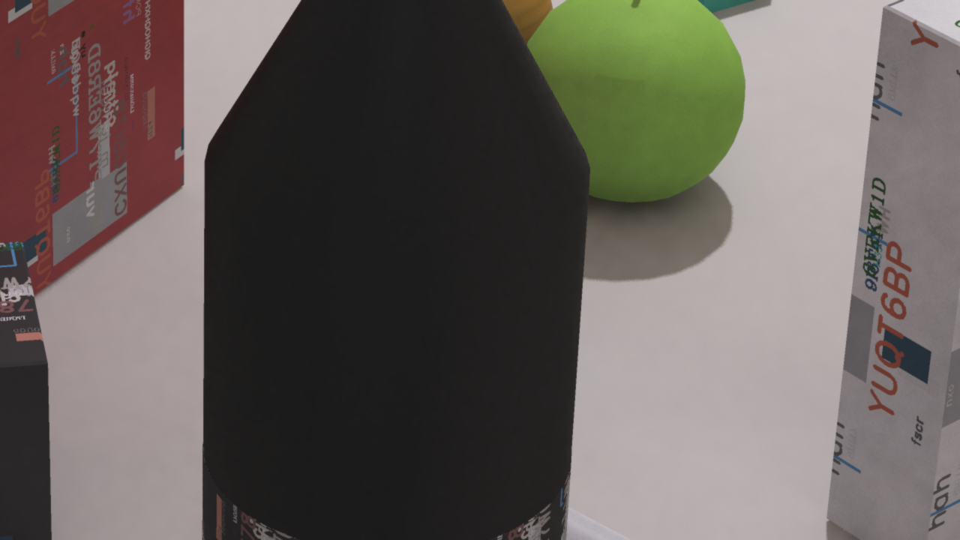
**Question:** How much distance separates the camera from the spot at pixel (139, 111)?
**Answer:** roughly 1258 mm

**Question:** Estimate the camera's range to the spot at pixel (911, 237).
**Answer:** roughly 1073 mm

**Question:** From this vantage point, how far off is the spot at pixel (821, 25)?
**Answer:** roughly 1427 mm

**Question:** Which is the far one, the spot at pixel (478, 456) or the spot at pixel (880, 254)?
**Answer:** the spot at pixel (880, 254)

